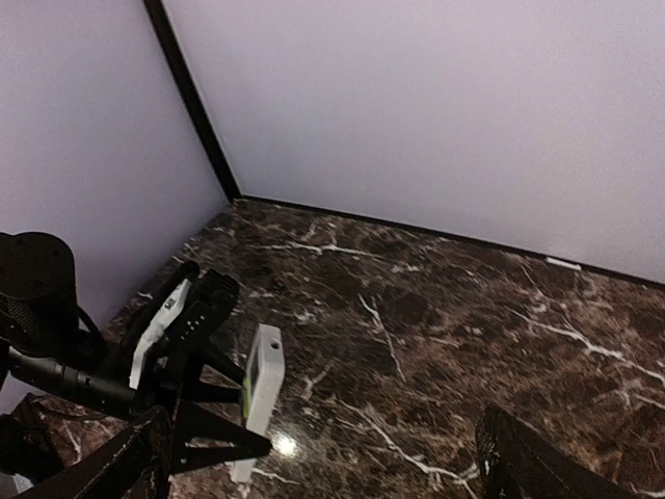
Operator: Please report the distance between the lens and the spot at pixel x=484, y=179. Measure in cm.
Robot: 52.4cm
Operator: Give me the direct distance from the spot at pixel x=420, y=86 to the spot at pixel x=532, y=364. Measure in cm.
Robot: 42.4cm
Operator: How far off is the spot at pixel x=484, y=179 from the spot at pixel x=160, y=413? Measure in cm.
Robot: 55.6cm
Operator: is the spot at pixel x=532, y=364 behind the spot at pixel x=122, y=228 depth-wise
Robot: no
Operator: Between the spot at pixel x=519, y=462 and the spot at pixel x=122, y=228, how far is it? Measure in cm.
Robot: 81.4cm
